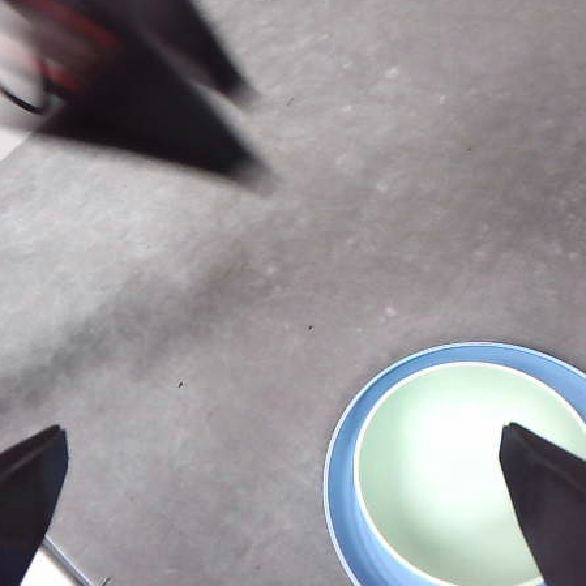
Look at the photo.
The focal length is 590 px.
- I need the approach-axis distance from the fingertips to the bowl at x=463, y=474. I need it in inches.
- around 9 inches
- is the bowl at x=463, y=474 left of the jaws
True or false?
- false
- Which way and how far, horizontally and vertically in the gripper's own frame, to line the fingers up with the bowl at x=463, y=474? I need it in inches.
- right: 5 inches; down: 7 inches
